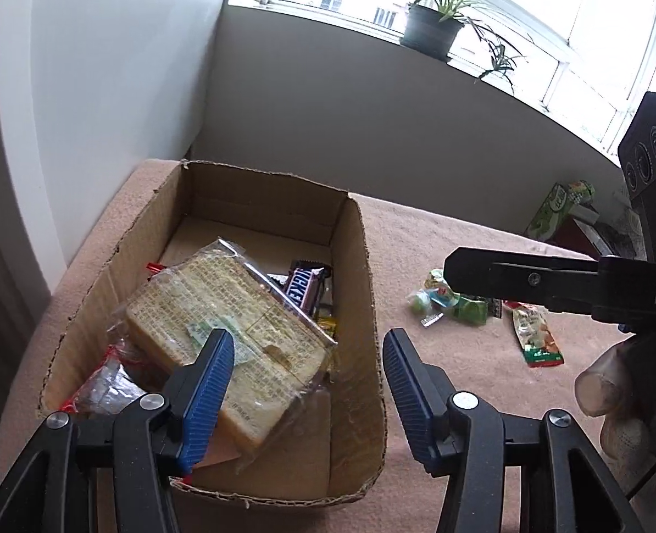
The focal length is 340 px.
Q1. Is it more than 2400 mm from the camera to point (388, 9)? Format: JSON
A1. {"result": false}

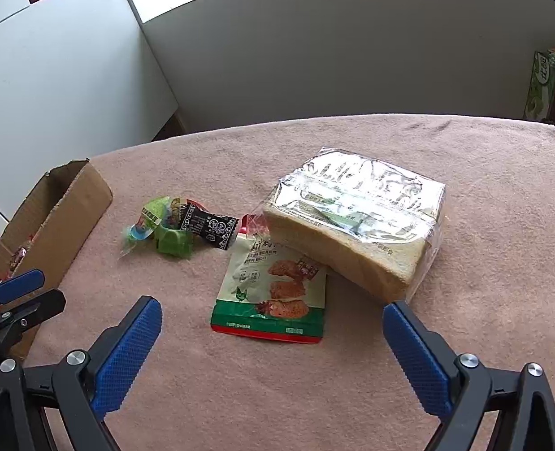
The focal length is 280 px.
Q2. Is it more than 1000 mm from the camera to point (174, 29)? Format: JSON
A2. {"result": false}

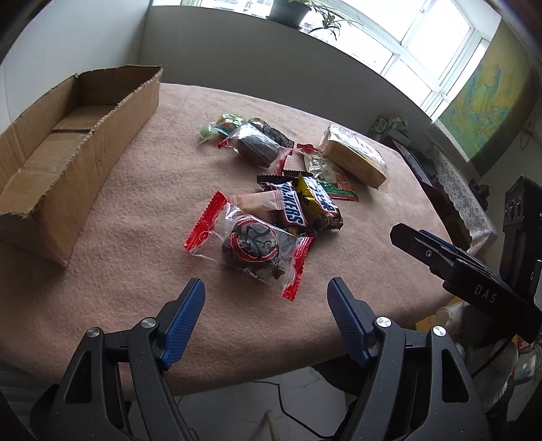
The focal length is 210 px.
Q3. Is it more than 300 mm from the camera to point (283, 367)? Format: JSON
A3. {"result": false}

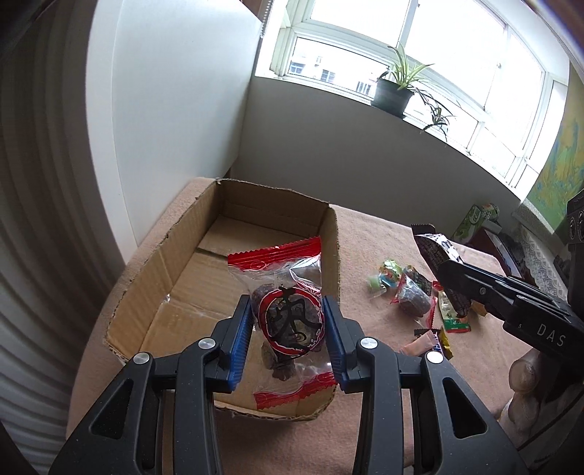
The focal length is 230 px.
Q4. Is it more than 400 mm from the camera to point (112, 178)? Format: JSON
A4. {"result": false}

